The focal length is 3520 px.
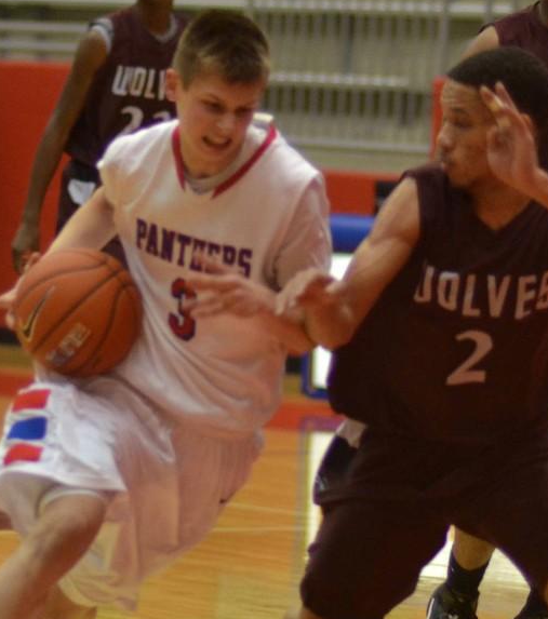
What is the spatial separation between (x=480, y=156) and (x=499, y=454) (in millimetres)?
587

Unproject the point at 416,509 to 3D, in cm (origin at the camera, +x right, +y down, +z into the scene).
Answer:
(28, 39, 690)

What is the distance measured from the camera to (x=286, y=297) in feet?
21.0

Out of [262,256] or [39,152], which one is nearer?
[262,256]

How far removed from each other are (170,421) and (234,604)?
3240 mm

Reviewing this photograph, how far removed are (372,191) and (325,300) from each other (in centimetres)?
1589

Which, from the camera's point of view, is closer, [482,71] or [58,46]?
[482,71]

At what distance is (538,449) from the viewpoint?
691 centimetres

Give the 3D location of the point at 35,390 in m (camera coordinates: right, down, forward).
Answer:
(-0.47, 0.16, 6.88)

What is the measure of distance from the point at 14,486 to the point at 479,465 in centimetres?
94

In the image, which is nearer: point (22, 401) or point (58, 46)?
point (22, 401)

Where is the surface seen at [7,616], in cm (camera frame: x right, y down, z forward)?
(-48, 55, 626)

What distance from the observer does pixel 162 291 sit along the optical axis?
7154 millimetres

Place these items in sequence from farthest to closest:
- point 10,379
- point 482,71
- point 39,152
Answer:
point 10,379 → point 39,152 → point 482,71

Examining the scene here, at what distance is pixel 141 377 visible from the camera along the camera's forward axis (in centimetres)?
709

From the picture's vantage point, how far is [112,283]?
706 centimetres

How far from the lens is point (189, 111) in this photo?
6.97m

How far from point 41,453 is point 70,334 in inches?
17.1

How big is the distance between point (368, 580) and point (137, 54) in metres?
6.50

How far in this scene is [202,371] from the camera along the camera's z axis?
709cm

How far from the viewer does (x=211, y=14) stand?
7.02 metres

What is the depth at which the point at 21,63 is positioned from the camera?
2474 centimetres

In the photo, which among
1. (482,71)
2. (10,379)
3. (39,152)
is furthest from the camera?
(10,379)
